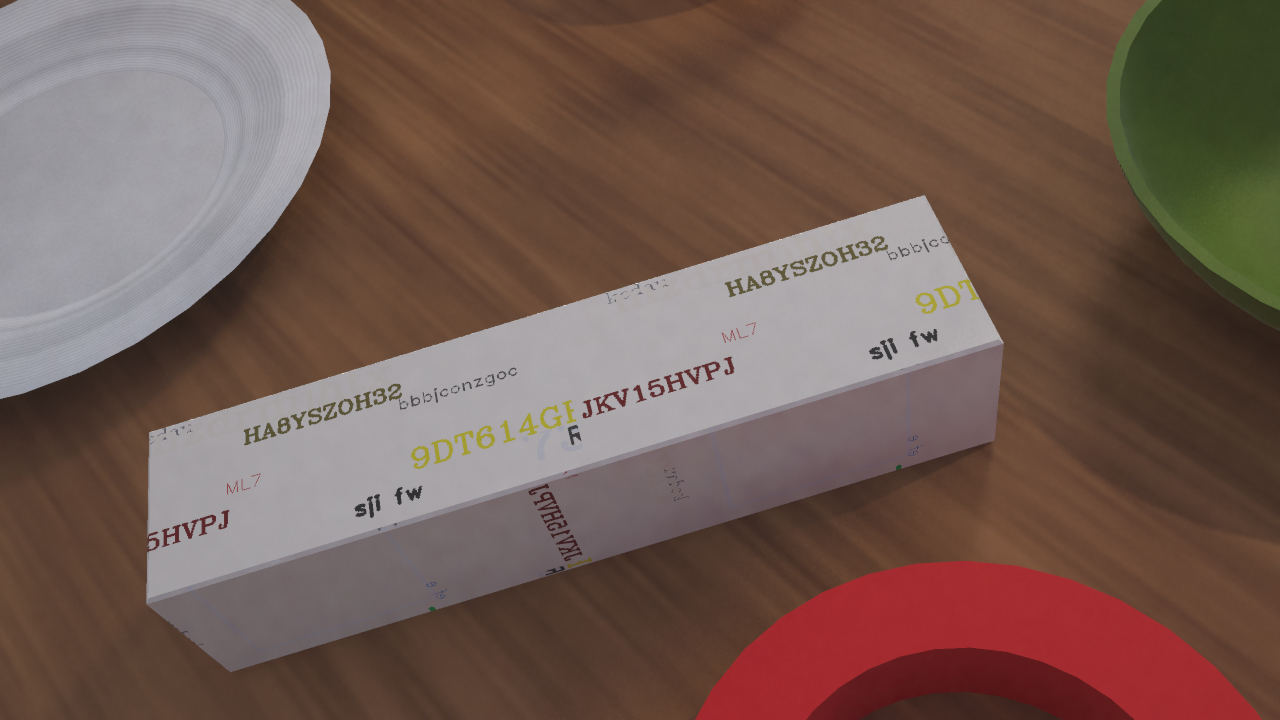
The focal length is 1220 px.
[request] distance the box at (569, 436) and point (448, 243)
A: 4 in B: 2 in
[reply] A: 4 in
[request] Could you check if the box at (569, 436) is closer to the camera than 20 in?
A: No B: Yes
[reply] B: Yes
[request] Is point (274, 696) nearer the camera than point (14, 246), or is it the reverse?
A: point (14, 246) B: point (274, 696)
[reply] B: point (274, 696)
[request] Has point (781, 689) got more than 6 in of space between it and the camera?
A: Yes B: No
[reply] A: Yes
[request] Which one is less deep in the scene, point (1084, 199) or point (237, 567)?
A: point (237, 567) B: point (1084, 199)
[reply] A: point (237, 567)
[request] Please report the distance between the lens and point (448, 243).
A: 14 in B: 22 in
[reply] A: 14 in
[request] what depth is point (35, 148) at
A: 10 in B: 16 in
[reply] B: 16 in
